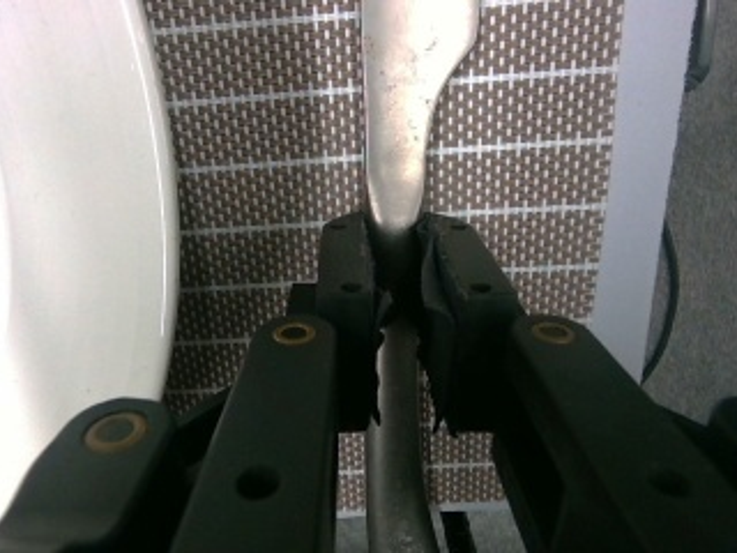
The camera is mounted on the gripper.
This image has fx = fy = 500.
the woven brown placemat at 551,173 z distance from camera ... 102 millimetres
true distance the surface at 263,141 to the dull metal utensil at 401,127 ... 28 millimetres
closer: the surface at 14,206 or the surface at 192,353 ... The surface at 14,206
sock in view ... False
